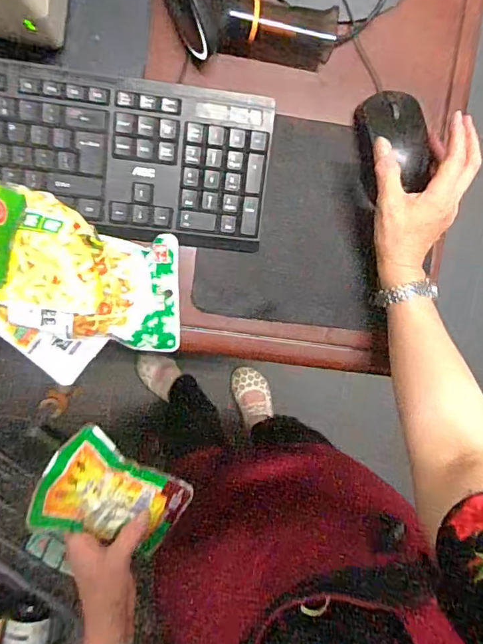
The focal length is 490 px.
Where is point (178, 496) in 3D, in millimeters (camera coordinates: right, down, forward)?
(-66, 181, 506)

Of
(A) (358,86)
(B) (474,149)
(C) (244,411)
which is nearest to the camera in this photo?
(B) (474,149)

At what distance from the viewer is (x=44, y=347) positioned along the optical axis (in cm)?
46.2

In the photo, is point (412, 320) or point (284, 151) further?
point (284, 151)

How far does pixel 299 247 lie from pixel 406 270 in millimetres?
110

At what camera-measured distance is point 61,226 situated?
1.351 feet

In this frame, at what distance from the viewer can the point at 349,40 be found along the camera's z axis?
0.464m

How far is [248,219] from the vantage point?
0.452m

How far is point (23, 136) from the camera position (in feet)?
1.377

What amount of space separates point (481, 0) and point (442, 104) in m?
0.110

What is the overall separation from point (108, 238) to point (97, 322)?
77mm

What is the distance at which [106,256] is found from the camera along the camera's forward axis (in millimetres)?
440

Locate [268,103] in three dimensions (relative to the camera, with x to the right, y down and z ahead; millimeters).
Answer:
(24, -195, 437)

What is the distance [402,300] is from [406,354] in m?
0.048

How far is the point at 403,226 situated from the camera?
42.5 centimetres

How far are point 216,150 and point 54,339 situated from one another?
22.9cm

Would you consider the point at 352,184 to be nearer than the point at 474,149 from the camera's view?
No

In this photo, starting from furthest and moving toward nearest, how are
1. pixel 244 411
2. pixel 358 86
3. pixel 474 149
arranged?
pixel 244 411 → pixel 358 86 → pixel 474 149

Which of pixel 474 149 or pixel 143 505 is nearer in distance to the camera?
pixel 474 149

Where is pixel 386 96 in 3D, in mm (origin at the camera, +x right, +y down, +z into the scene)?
(137, -213, 461)

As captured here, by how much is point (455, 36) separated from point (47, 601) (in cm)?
93.3

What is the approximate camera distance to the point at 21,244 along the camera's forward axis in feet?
1.365

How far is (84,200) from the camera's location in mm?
437
